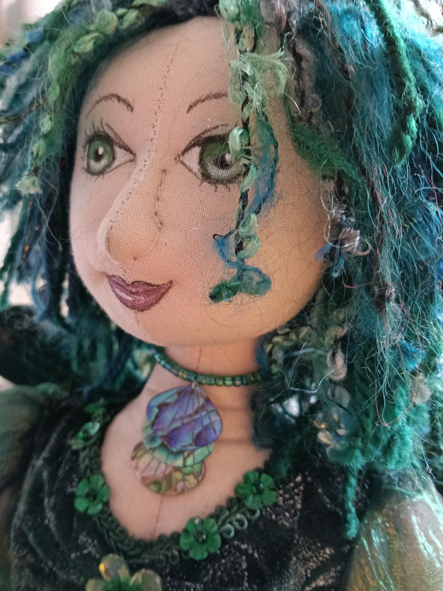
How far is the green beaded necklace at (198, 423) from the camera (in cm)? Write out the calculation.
Endpoints: (203, 373), (172, 494)
Physical size: about 4.4 cm
Size in the image = sqrt((203 - 172)^2 + (494 - 373)^2) = 125 px
Focal length: about 510 px
Depth = focal length * physical size / size in the image = 510 * 4.4 / 125 = 18.0 cm
